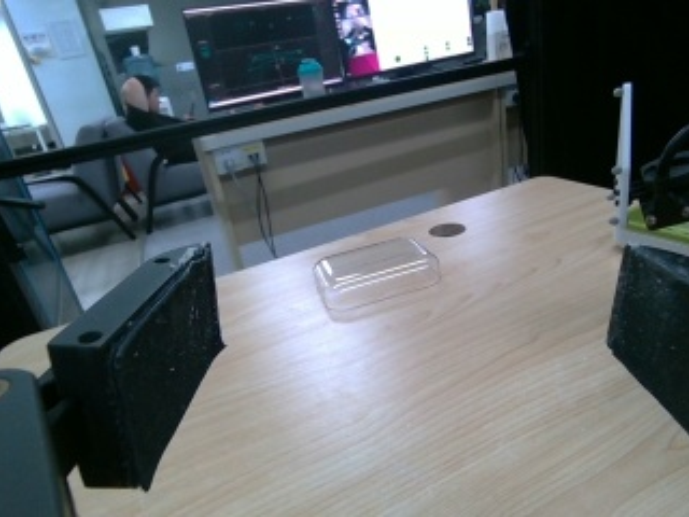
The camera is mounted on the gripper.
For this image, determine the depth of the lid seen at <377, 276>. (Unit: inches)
21.2 in.
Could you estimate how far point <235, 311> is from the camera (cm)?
55.0 cm.
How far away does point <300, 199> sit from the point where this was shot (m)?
1.482 m.
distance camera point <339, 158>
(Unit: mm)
1461 mm.
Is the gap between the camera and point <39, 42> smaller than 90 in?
No.
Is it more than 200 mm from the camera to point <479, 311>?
Yes.
